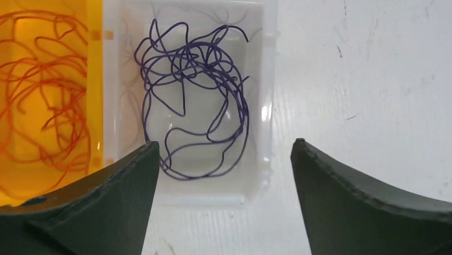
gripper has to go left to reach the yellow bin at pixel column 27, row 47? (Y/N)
Y.
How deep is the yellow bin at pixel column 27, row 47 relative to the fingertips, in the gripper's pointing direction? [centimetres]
12.1 cm.
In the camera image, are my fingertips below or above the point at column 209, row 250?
Above.
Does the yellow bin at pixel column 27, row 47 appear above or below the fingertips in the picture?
Above.
